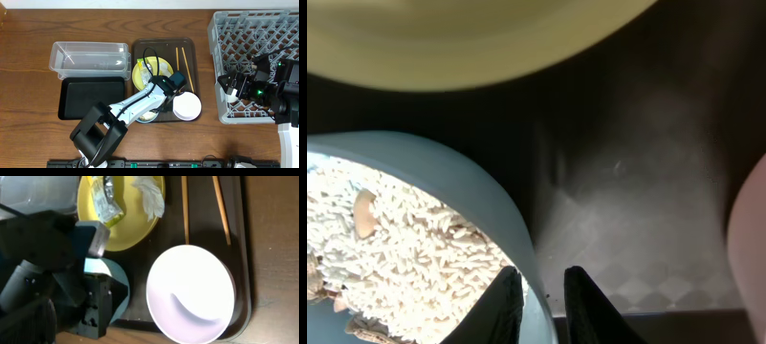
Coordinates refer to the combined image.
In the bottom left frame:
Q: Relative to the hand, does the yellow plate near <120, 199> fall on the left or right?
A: left
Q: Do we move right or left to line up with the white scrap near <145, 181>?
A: left
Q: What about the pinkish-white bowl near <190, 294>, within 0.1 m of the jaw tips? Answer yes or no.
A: no
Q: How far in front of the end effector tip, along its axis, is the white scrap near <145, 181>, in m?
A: 0.305 m
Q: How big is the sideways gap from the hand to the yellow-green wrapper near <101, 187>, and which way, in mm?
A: left: 120 mm
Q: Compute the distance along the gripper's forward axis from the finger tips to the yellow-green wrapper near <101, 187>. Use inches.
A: 13.5 in
